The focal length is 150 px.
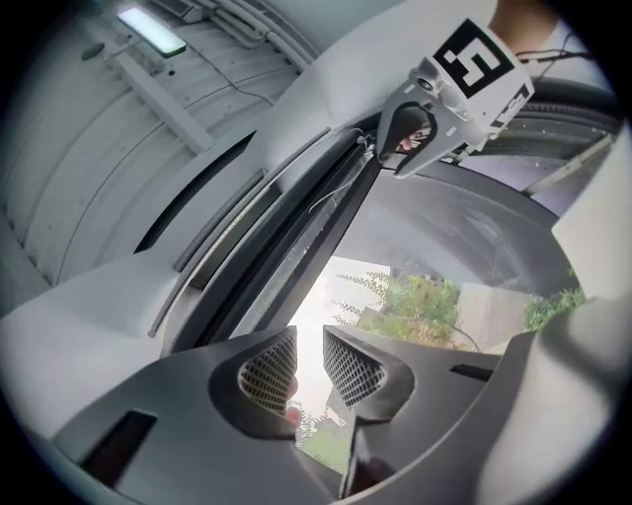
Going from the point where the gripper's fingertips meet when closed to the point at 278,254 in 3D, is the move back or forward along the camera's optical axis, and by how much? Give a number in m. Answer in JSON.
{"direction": "forward", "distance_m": 0.115}

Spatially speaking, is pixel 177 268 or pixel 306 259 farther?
pixel 177 268

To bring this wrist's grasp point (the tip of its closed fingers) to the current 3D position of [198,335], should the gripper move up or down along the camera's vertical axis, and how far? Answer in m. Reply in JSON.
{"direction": "down", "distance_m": 0.069}

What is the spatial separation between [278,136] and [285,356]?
29.71 inches

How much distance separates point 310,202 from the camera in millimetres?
257

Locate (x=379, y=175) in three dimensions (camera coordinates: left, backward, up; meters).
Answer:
(-0.195, -0.389, 0.230)

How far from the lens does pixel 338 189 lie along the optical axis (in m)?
0.285

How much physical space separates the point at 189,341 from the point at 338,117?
2.156 ft

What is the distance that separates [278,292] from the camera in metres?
0.225

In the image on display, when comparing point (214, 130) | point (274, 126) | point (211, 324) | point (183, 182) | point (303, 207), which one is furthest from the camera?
point (214, 130)

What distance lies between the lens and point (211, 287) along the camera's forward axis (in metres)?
0.196

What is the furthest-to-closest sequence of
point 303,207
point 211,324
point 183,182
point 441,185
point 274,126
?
point 183,182 > point 274,126 > point 441,185 > point 303,207 > point 211,324

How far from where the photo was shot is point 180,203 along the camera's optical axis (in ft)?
2.325

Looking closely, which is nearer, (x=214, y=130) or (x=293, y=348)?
(x=293, y=348)

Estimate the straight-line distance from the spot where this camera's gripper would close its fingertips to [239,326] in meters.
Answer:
0.154

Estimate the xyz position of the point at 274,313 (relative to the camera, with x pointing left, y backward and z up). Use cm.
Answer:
(6.2, -22.0, -9.5)

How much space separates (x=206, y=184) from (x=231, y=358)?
0.913m

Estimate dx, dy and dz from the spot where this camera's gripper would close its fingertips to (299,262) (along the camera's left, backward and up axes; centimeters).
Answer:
(3.1, -13.3, 3.7)

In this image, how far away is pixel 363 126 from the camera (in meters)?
0.332

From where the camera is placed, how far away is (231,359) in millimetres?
60

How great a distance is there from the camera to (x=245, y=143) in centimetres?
89.9

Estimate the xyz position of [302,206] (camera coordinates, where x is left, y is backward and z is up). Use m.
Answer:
(0.019, -0.251, 0.080)

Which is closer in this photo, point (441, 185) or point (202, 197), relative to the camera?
point (441, 185)

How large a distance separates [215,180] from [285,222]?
29.86 inches

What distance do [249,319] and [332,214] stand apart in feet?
0.754

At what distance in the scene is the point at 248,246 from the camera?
22.0cm

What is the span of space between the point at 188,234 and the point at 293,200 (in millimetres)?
724
